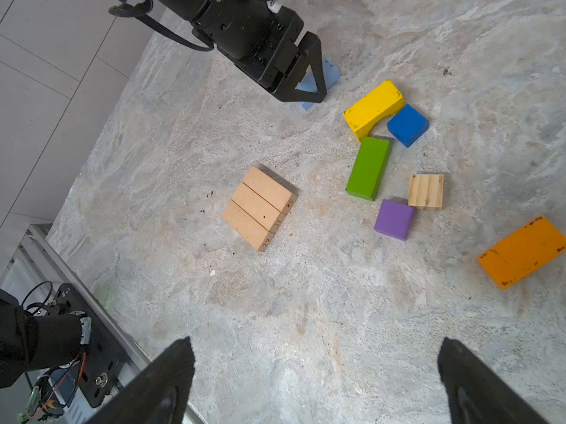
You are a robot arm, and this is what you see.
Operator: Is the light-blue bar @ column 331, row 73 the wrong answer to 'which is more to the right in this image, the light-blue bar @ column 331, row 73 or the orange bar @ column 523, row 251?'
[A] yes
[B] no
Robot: A
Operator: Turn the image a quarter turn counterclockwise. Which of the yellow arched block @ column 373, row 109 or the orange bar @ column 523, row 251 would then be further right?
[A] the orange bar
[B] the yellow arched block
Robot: A
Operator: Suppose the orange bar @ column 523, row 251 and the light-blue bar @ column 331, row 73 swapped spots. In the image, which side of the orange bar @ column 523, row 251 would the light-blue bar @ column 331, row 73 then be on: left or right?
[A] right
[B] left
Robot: A
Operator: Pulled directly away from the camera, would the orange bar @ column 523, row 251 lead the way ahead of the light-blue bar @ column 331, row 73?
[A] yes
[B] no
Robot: B
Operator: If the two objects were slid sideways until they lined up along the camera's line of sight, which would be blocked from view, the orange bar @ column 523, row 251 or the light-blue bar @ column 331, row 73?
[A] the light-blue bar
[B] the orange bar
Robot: A
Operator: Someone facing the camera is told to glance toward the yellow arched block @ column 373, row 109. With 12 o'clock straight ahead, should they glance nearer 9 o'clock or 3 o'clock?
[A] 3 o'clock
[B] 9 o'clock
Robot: B
